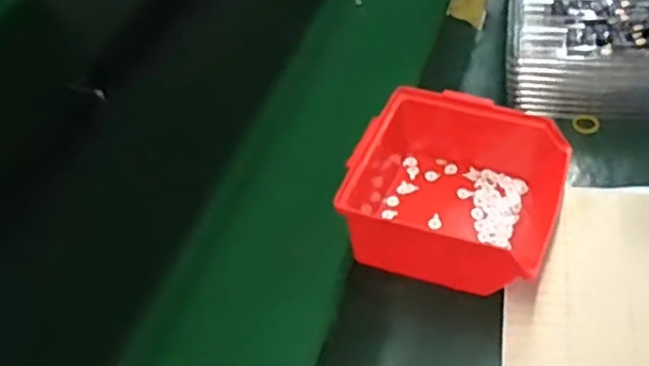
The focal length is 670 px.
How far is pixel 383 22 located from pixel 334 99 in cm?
11.2

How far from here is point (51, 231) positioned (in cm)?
91.2

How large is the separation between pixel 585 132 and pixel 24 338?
691 mm

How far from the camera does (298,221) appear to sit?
22.20 inches

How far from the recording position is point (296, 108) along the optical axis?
66.5cm

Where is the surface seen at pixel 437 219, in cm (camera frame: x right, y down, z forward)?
(8.3, 2.7, 48.0)

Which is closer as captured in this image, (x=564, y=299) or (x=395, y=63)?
(x=564, y=299)

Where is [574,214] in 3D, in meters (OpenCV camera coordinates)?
(0.181, 0.023, 0.461)

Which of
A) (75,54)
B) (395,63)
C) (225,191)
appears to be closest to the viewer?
(225,191)

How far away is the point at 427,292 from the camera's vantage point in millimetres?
448

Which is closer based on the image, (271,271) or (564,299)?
(564,299)

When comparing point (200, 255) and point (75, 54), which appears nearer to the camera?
point (200, 255)

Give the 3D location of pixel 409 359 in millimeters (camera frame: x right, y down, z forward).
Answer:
(55, 110, 421)

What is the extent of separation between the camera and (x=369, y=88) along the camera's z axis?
0.666m

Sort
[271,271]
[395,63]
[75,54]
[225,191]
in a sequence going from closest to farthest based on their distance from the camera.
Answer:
[271,271] < [225,191] < [395,63] < [75,54]

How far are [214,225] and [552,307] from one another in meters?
0.277

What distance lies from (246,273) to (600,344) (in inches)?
10.28

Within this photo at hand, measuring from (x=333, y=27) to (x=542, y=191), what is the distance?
13.25 inches

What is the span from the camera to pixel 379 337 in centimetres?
43.6

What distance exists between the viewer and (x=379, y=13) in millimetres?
721

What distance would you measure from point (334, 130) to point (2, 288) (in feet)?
1.543

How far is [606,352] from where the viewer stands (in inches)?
15.63

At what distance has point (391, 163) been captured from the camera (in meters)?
0.526
